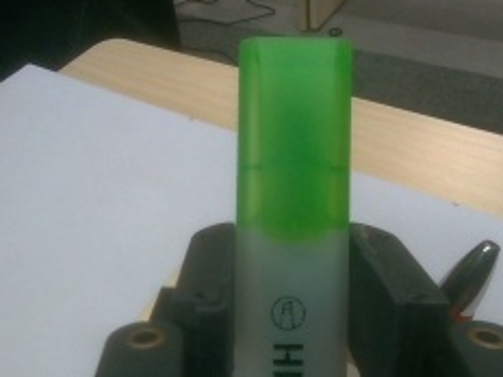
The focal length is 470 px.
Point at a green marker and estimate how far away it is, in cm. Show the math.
Position in the image: (295, 70)
Edge pixels: (238, 263), (346, 265)
Size in the image = √((346 - 238)² + (265 - 263)²) = 108 px
True size ≈ 1.9 cm
Distance from the camera = focal length × true size / size in the image = 470 × 1.9 / 108 = 8.3 cm
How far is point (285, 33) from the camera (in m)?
1.74
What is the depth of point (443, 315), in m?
0.07
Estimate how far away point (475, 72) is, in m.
1.47
